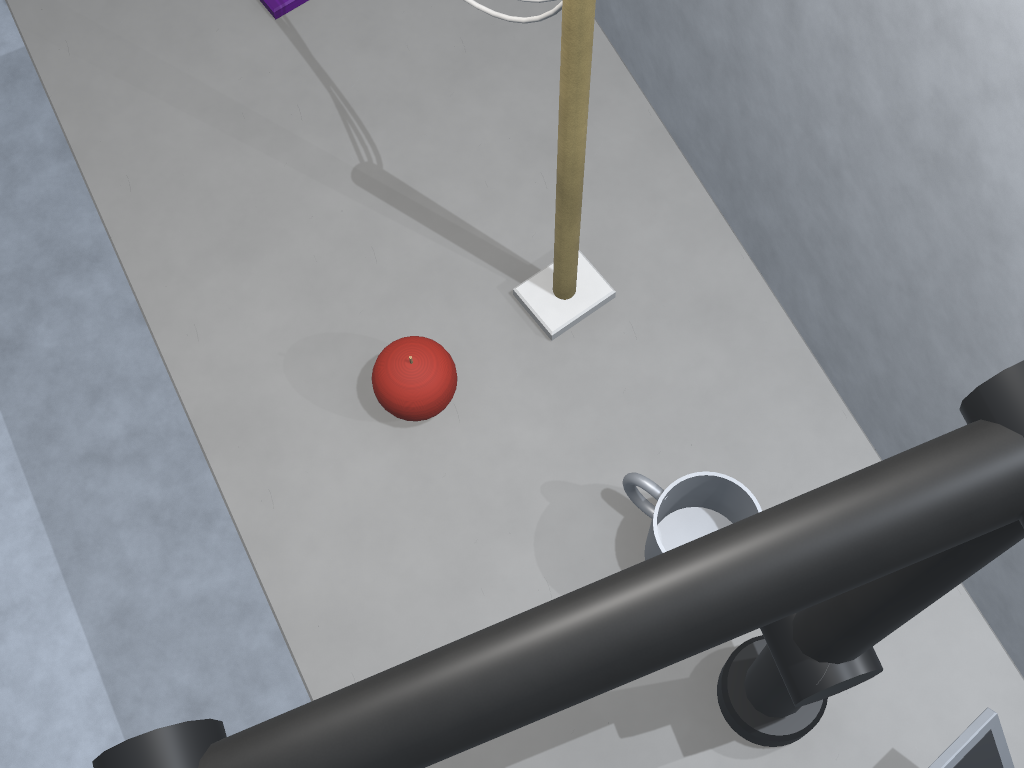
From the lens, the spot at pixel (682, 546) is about 61.3 centimetres away.
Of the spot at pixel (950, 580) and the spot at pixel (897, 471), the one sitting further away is the spot at pixel (950, 580).
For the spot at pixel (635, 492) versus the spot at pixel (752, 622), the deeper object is the spot at pixel (635, 492).
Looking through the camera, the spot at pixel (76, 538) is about 187.2 centimetres away.
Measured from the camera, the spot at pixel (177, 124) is 129.0 centimetres away.
